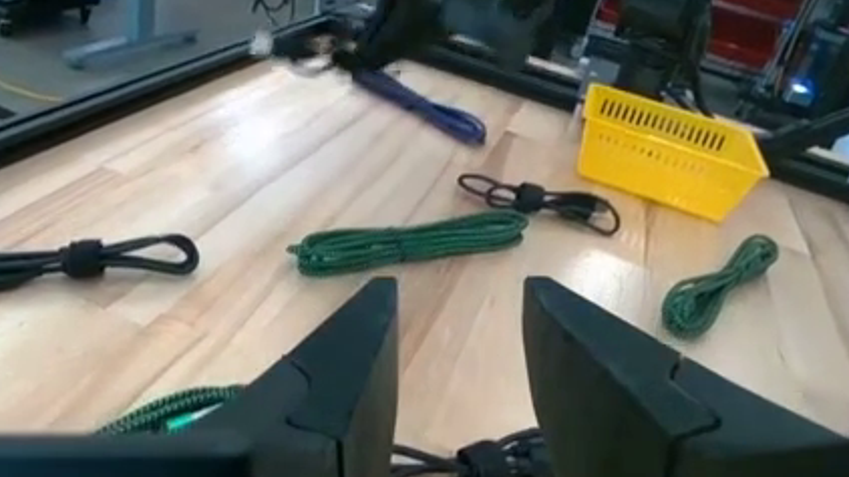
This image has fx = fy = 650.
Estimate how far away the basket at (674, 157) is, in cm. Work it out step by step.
Physical span ≈ 13.9 cm
Edges: (585, 126), (753, 182)
Span in the image = √((753 - 585)² + (182 - 126)²) = 177 px
Distance = focal length · physical span / span in the image = 650 · 13.9 / 177 = 51.0 cm
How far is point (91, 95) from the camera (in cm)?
46.1
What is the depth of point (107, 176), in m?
0.408
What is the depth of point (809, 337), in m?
0.425
